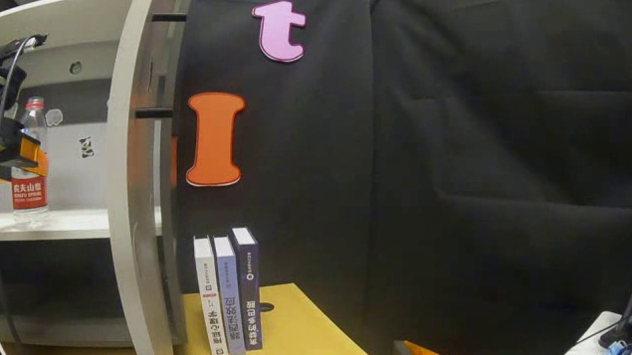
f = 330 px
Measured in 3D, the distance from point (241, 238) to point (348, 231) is 0.54m.
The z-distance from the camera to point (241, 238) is 0.60m.
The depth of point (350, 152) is 1.07m.
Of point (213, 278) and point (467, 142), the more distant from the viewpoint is point (467, 142).
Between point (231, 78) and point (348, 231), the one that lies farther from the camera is point (348, 231).
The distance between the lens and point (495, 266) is 0.77m.
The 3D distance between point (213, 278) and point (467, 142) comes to 0.80m.
